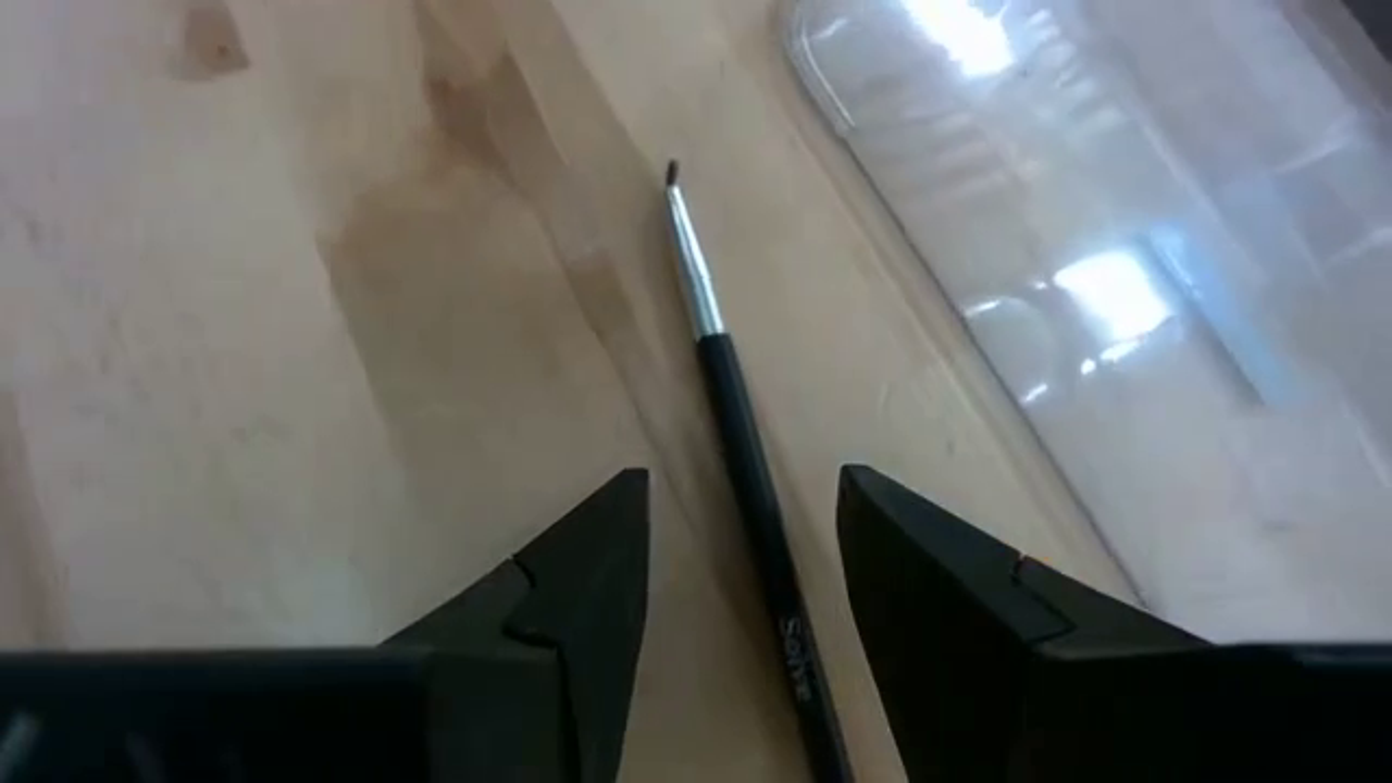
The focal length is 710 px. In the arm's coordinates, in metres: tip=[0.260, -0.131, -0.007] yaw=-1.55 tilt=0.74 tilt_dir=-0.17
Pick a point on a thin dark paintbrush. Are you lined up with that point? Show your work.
Thin dark paintbrush: pixel (729, 414)
Spot straight below the gripper: (745, 522)
Offset right in the image: about -0.003 m
Offset up in the image: about 0.018 m
Image right, in the arm's axes = (cos(yaw), sin(yaw)) = (cos(-1.55), sin(-1.55)) = (0.021, -1.000)
Image up, in the arm's axes = (-sin(yaw), cos(yaw)) = (1.000, 0.021)
Move = offset right * image right + offset up * image up = -0.003 * (0.021, -1.000) + 0.018 * (1.000, 0.021) = (0.018, 0.003) m
New position = tip + move = (0.260, -0.131) + (0.018, 0.003) = (0.278, -0.128) m
Length of the move = sqrt(0.018^2 + 0.003^2) = 0.018 m
Lined up (within 0.02 m)? 0.018 < 0.02, so yes
